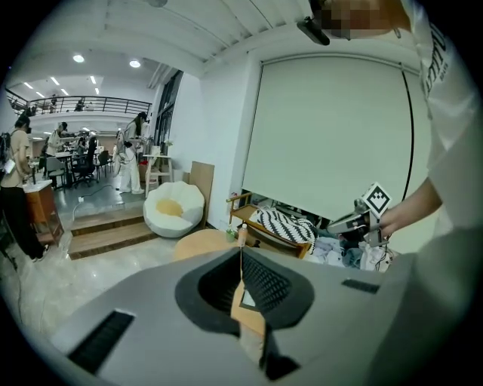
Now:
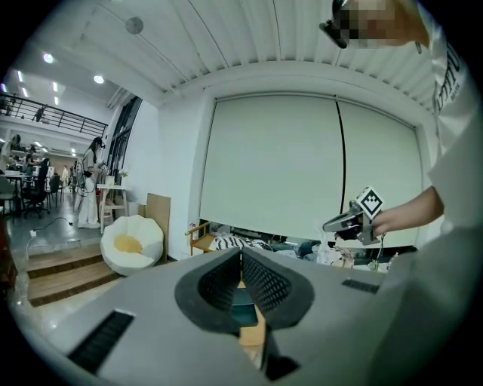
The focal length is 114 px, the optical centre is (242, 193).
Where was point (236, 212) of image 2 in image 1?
[283, 185]
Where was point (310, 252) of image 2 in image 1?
[355, 246]
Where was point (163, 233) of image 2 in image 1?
[204, 199]
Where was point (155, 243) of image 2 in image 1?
[196, 209]
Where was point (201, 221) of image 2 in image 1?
[243, 191]
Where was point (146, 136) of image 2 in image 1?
[189, 107]
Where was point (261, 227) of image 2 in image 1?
[309, 206]
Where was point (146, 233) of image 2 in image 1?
[188, 198]
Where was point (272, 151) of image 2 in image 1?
[330, 118]
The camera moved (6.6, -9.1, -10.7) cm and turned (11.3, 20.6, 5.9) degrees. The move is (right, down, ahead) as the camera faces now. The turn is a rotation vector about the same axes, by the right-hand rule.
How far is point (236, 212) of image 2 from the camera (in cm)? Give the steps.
In image 1: (283, 185)
Lens distortion: small
Corrected for the turn = (283, 185) rotated by (-11.3, -20.6, -5.9) degrees = (241, 206)
Parallax in y = 206 - 212 = -6 px, too small to triangulate
Depth: about 139.2 cm
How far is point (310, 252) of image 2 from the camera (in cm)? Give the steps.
In image 1: (355, 246)
Lens distortion: too large to triangulate
Depth: about 126.6 cm
